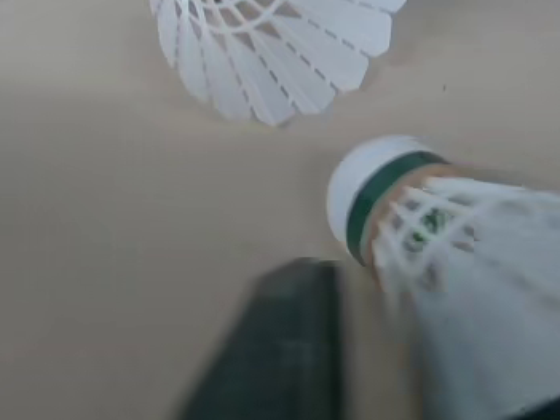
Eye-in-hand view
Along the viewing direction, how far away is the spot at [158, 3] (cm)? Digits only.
16.2
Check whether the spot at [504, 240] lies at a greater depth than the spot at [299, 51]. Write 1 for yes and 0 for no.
0
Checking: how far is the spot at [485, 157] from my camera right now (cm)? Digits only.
13.8
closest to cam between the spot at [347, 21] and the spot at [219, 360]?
spot at [219, 360]
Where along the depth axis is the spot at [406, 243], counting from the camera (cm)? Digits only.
9.8
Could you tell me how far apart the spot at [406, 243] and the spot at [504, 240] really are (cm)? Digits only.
1.6
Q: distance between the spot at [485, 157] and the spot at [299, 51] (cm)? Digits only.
5.2
